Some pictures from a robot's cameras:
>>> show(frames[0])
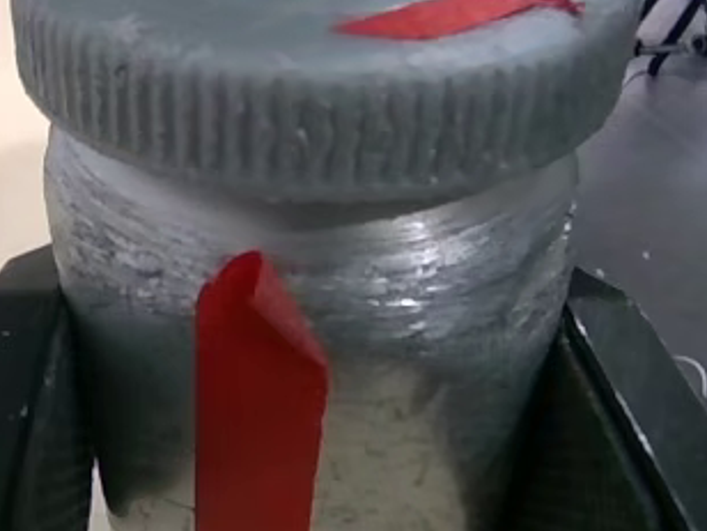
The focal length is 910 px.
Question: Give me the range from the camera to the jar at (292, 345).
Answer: 6.3 centimetres or so.

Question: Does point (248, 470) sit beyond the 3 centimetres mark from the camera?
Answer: Yes.

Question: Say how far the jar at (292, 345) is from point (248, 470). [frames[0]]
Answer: Approximately 1.2 centimetres.

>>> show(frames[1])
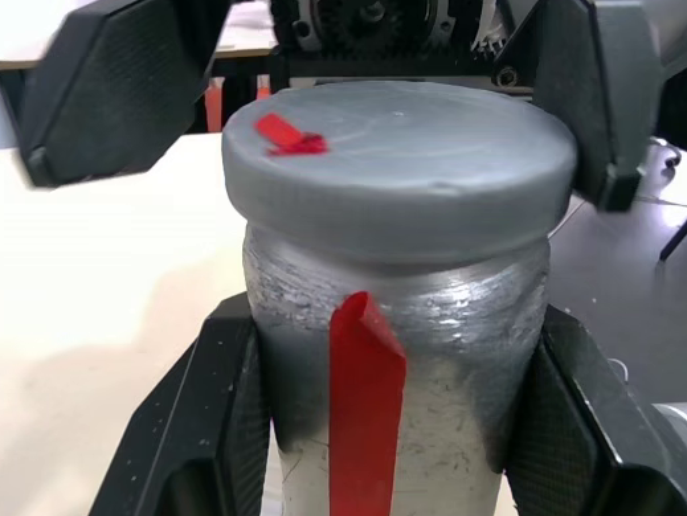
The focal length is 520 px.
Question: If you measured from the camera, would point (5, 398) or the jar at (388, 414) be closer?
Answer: The jar at (388, 414), I think.

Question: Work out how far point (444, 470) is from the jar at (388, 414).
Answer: 1.5 centimetres or so.

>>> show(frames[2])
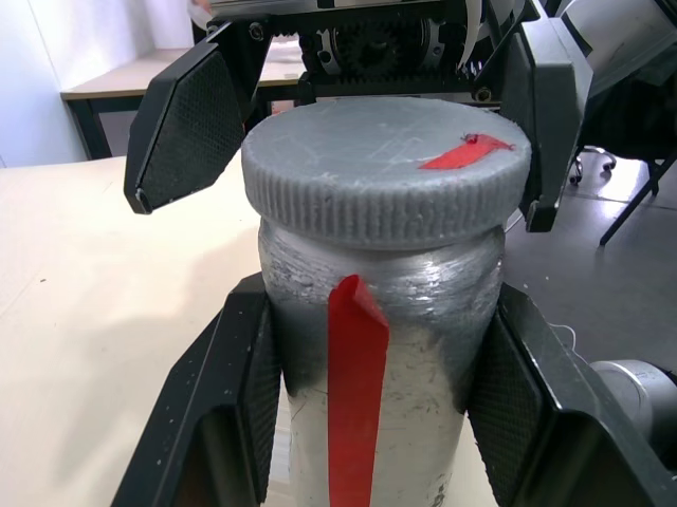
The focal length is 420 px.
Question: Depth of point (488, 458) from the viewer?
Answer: Its depth is about 7.5 centimetres.

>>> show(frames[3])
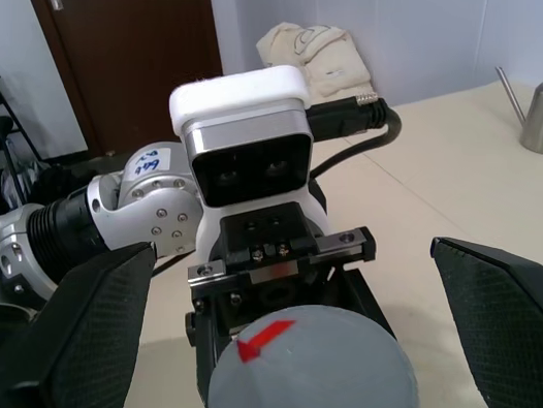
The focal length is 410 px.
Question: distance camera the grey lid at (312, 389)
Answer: 9.0 centimetres or so.

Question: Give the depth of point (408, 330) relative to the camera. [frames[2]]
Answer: 6.4 centimetres.

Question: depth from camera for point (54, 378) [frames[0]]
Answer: Depth: 6.8 centimetres.

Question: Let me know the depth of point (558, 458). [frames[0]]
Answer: I'd estimate 7.7 centimetres.

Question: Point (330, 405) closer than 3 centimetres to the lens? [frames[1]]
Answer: No.

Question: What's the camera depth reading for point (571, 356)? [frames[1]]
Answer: Maybe 7.0 centimetres.

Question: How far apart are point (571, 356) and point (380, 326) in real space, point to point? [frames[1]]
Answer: Around 2.8 centimetres, point to point.

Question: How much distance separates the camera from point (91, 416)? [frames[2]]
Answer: Depth: 26.0 centimetres.

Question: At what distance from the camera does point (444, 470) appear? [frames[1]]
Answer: Its depth is about 7.3 centimetres.

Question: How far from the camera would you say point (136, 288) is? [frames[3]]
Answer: I'd say 8.9 centimetres.

